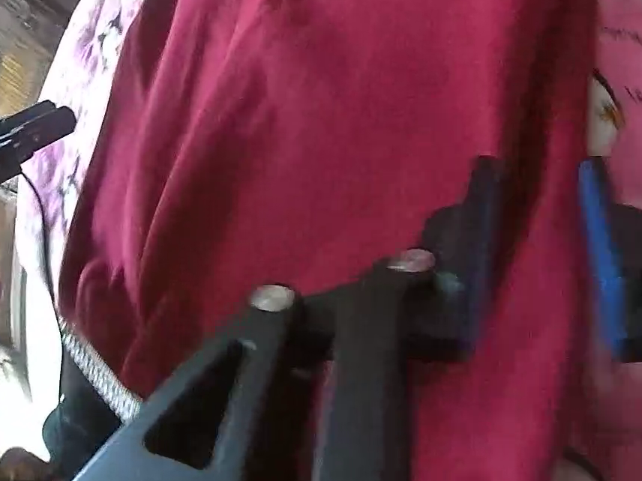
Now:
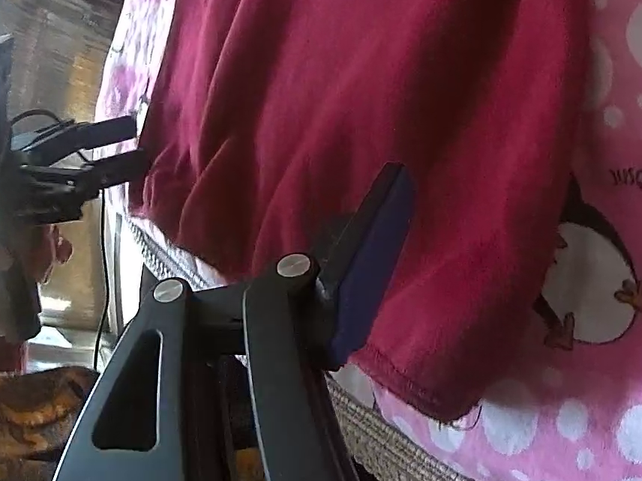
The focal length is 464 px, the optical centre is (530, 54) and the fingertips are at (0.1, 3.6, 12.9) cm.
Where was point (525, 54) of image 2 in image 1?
[522, 319]
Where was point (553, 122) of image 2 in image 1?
[553, 407]
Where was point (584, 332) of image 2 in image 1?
out of view
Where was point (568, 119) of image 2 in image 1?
[567, 404]
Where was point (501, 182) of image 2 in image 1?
[497, 430]
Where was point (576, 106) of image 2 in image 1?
[574, 384]
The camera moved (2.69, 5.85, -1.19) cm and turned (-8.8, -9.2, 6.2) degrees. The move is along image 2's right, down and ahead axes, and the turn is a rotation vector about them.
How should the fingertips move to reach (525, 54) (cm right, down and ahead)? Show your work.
In image 1: (522, 319)
Lens distortion: too large to triangulate
Depth ≈ 14.5 cm
Right of the camera = (x − centre x) × depth ÷ focal length = (525 − 530) × 14.5 ÷ 464 = -0.2 cm
Down from the camera = (y − centre y) × depth ÷ focal length = (54 − 54) × 14.5 ÷ 464 = 0.0 cm
From the fingertips = (right, down, depth) − fingertips = (-0.2, 0.0, 14.5) − (0.1, 3.6, 12.9) = (-0.3, -3.6, 1.6) cm
Between the fingers? no
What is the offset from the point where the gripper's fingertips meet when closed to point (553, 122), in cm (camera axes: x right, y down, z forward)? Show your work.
In image 1: (553, 407)
Lens distortion: too large to triangulate
Depth ≈ 12.8 cm
Right of the camera = (x − centre x) × depth ÷ focal length = (553 − 530) × 12.8 ÷ 464 = 0.6 cm
Down from the camera = (y − centre y) × depth ÷ focal length = (122 − 54) × 12.8 ÷ 464 = 1.9 cm
From the fingertips = (right, down, depth) − fingertips = (0.6, 1.9, 12.8) − (0.1, 3.6, 12.9) = (0.5, -1.7, -0.1) cm
Between the fingers? maybe
